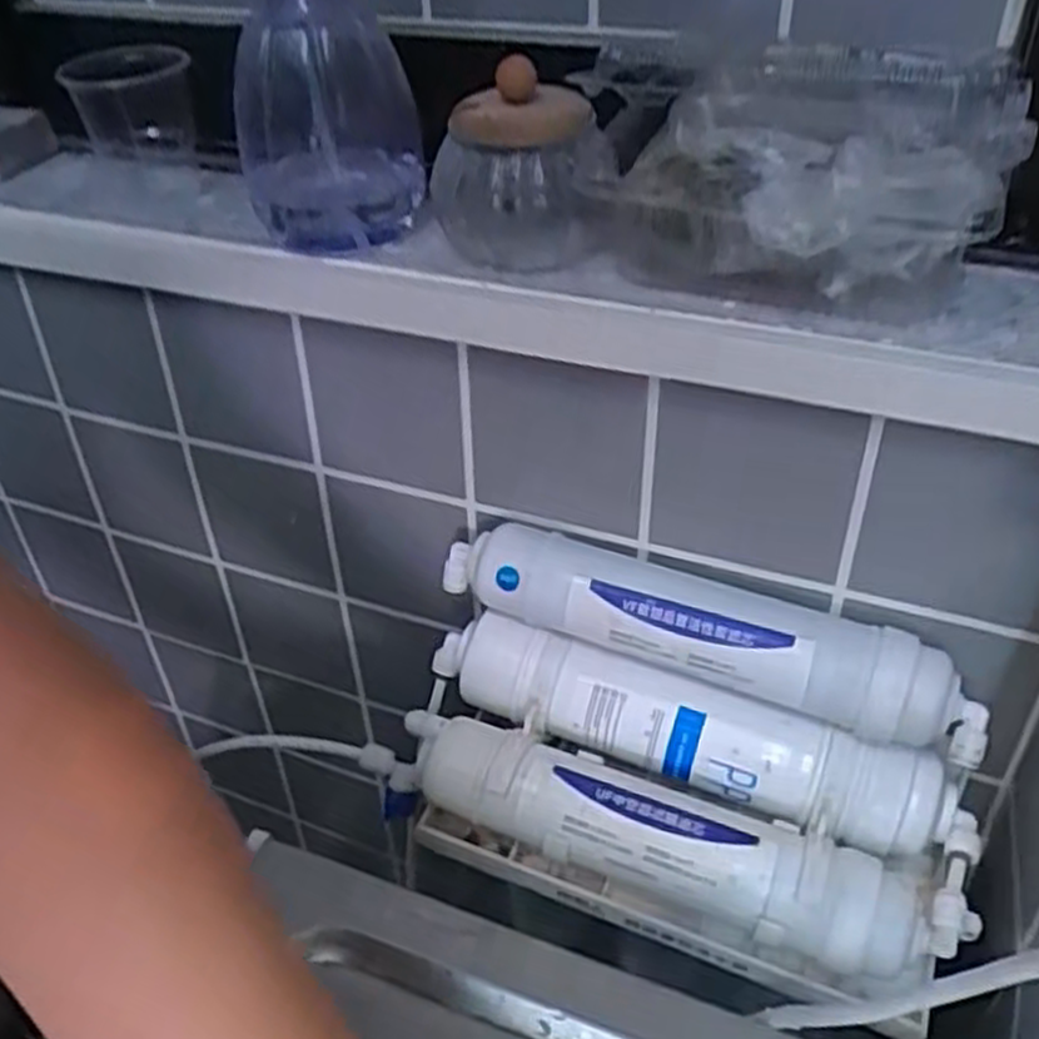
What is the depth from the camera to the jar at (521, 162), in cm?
44.1
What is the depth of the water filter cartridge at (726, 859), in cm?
45.4
